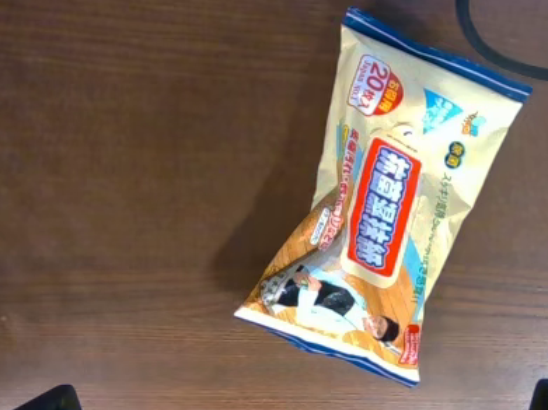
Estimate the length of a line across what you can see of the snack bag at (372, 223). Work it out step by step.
Real span ≈ 21.8 cm
Opposite edges: (322, 353), (438, 52)
Span in pixels = √((438 - 322)² + (353 - 52)²) = 323 px
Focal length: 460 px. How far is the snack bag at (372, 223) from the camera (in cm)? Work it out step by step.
Depth = focal length · real span / span in pixels = 460 · 21.8 / 323 = 31.0 cm
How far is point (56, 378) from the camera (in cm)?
32.5
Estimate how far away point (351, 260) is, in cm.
28.3
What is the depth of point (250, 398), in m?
0.339
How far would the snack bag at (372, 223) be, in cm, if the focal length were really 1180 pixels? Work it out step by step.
Depth = focal length · real span / span in pixels = 1180 · 21.8 / 323 = 79.6 cm
